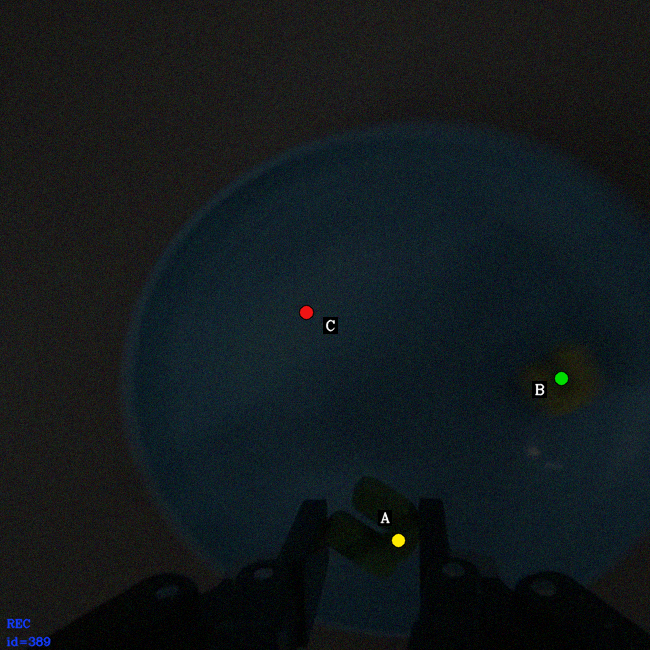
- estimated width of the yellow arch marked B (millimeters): 28
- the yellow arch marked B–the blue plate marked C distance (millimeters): 97
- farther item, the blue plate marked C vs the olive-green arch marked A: blue plate
